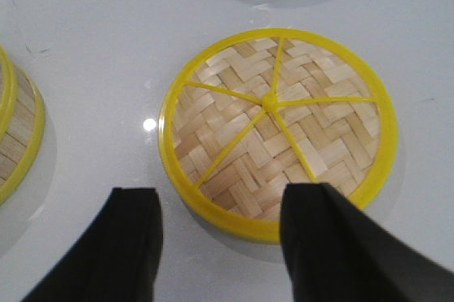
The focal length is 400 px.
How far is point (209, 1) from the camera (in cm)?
50.0
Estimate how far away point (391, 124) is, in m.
0.36
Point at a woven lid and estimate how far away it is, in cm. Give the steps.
Location: (275, 107)
Edge pixels: (168, 173), (383, 87)
Size in pixels = sqrt((383 - 168)^2 + (173 - 87)^2) = 232 px
Physical size ≈ 21.9 cm
Depth = focal length * physical size / size in pixels = 400 * 21.9 / 232 = 37.8 cm
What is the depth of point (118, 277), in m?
0.08
